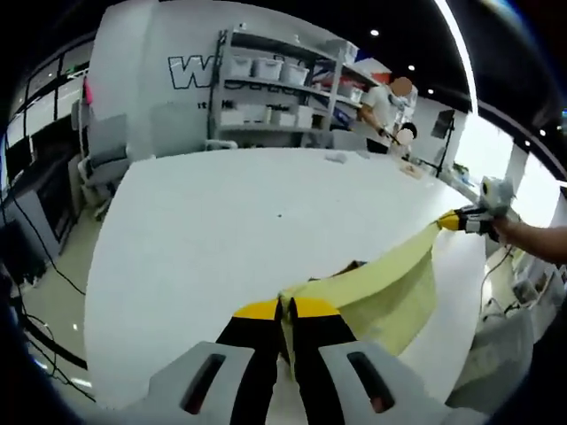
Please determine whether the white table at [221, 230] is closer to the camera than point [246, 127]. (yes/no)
Yes
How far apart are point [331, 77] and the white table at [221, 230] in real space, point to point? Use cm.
About 313.6 centimetres
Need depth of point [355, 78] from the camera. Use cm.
About 251.7 centimetres
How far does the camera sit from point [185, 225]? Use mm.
About 389 millimetres
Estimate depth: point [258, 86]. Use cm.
About 217.6 centimetres
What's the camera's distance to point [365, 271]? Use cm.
About 16.5 centimetres
